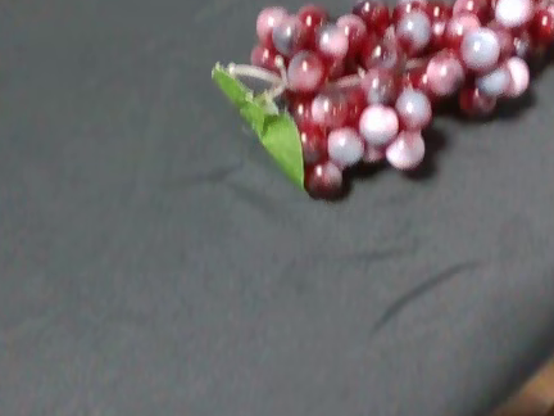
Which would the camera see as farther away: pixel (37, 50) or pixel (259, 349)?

Looks like pixel (37, 50).

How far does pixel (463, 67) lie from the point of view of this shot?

The camera is 377 millimetres from pixel (463, 67).

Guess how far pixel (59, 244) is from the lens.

Its depth is about 375 millimetres.

